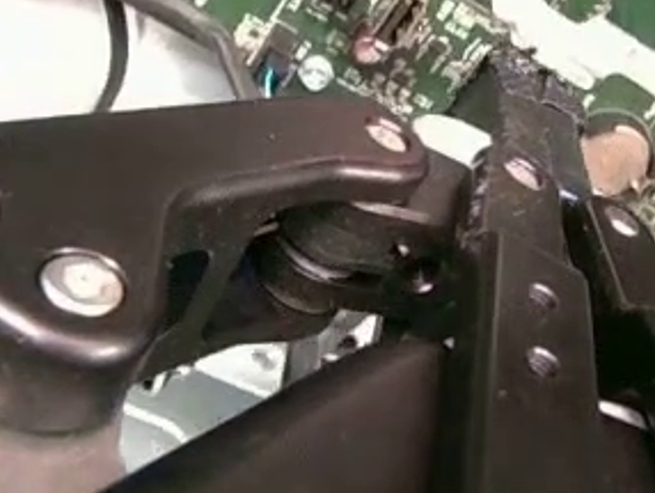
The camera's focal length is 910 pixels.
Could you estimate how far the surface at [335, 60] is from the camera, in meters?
0.21 meters.
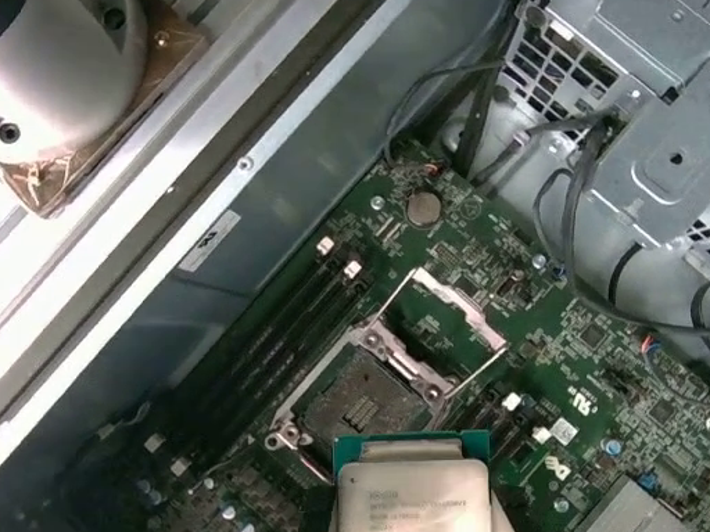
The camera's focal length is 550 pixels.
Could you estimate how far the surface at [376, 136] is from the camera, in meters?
0.30 meters.
